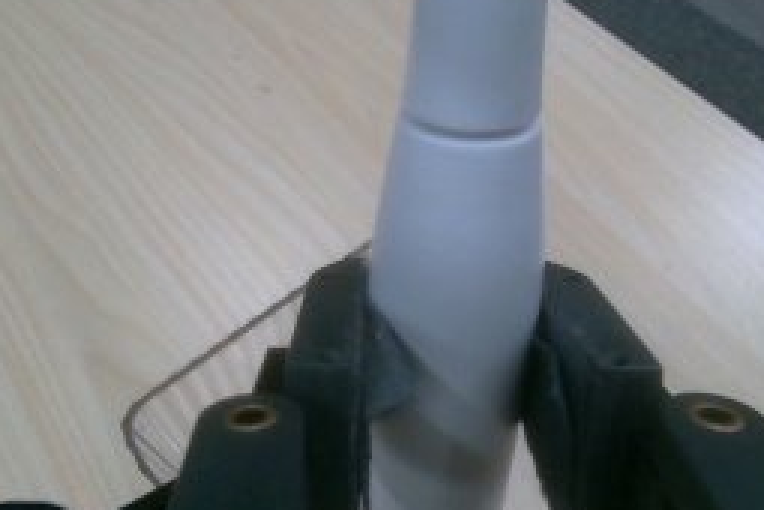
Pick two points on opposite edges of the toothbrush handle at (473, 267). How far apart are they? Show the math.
Actual size ≈ 2.4 cm
Edges: (369, 264), (543, 269)
Apparent size = √((543 - 369)² + (269 - 264)²) = 174 px
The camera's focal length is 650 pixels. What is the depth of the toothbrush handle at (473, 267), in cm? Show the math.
Depth = focal length · actual size / apparent size = 650 · 2.4 / 174 = 9.0 cm
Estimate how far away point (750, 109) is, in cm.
132.4
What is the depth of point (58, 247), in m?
0.307
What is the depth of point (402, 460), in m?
0.098
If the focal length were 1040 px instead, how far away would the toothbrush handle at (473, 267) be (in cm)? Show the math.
Depth = focal length · actual size / apparent size = 1040 · 2.4 / 174 = 14.3 cm
